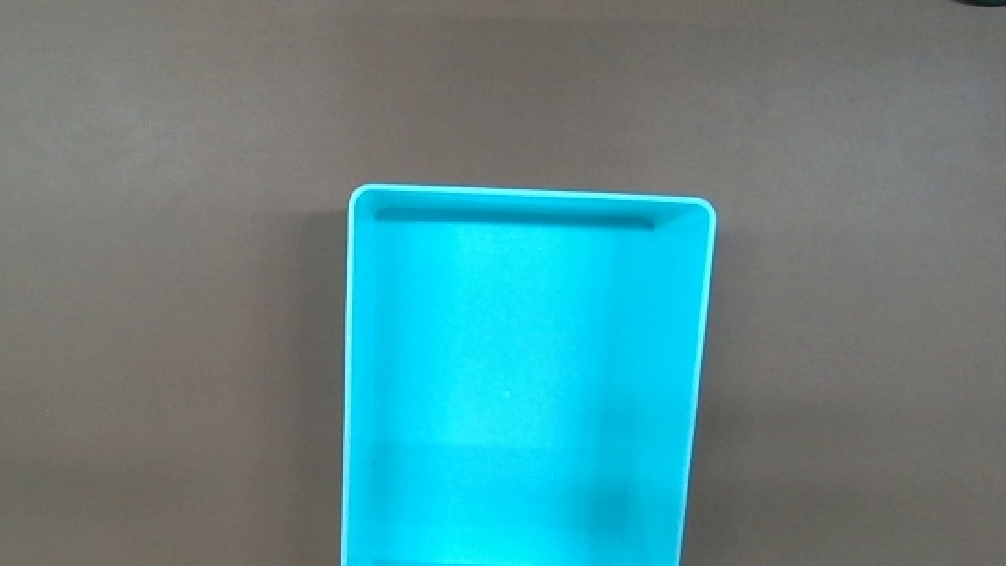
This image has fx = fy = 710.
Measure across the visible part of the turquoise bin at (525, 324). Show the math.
Actual size ≈ 23.9 cm
Edge pixels: (346, 408), (694, 421)
Apparent size = √((694 - 346)² + (421 - 408)²) = 348 px
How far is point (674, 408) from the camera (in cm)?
49.7
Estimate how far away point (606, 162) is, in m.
0.55
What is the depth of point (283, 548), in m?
0.60
